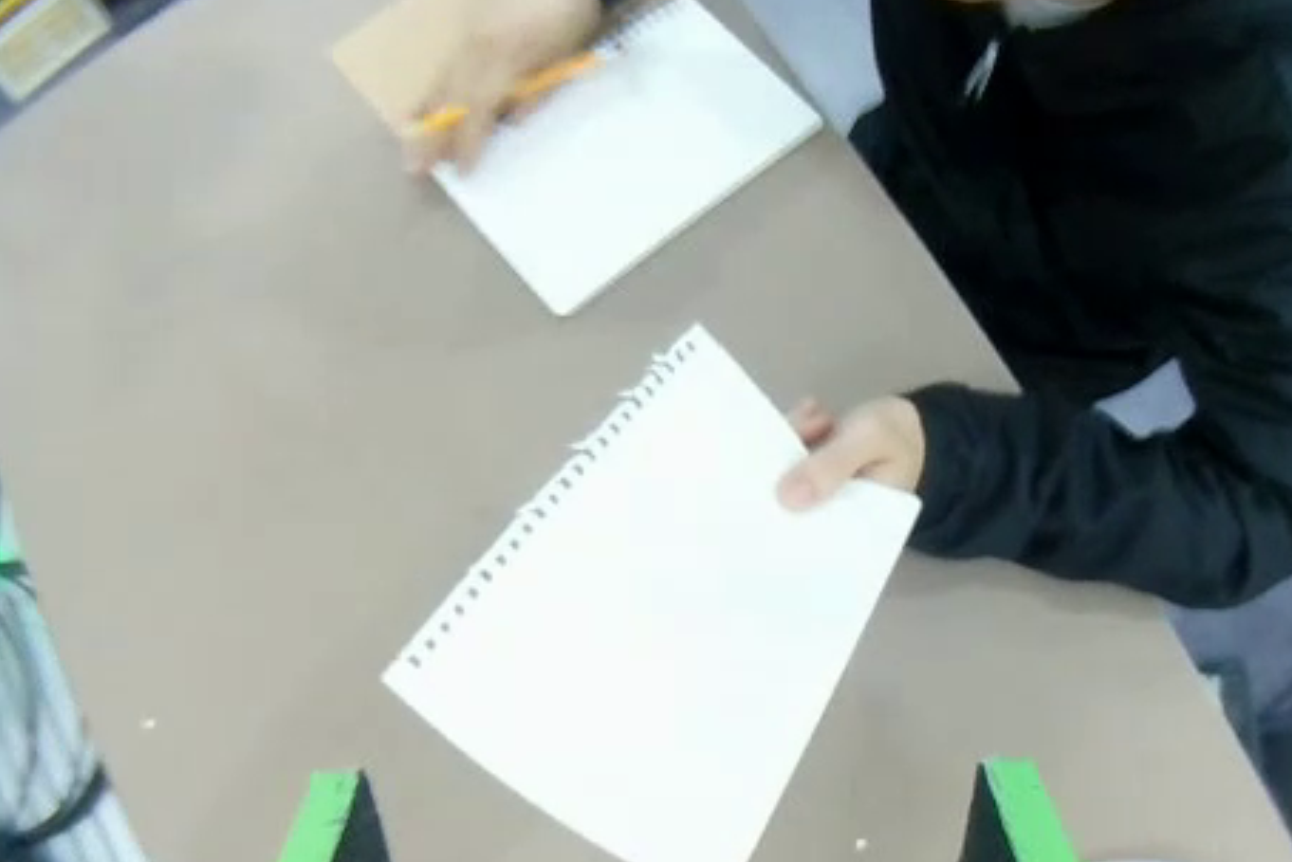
- width of the paper seen at (636,664): 13.6 centimetres
- viewer distance to the paper seen at (636,664): 37.0 centimetres
